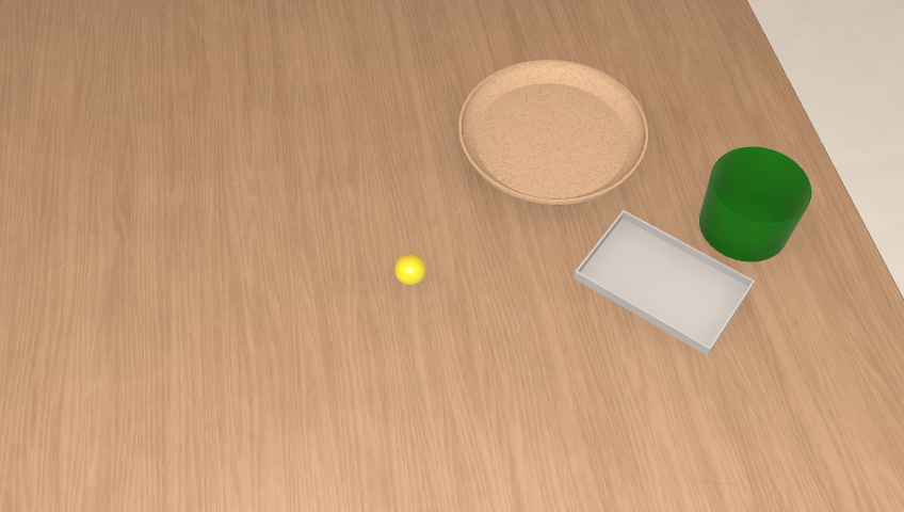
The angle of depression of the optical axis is 56°.
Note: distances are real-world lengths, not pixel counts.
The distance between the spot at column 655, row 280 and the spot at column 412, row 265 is 0.211 m.
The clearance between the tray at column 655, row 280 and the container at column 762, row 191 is 0.016 m.
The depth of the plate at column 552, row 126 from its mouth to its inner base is 0.017 m.
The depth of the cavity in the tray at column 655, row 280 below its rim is 0.009 m.
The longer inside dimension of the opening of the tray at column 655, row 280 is 0.126 m.
